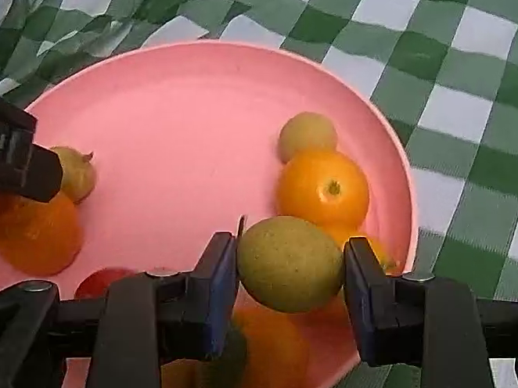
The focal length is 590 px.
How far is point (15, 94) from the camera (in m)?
0.304
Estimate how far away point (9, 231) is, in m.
0.223
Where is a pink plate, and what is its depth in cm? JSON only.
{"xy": [178, 127], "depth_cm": 28.6}
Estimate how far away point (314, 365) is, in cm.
18.6
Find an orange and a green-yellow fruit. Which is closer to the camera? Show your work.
Orange: at (321, 187), depth: about 22.7 cm
Green-yellow fruit: at (287, 260), depth: about 13.4 cm
Compare the depths: 13.4 < 22.7
Closer: green-yellow fruit
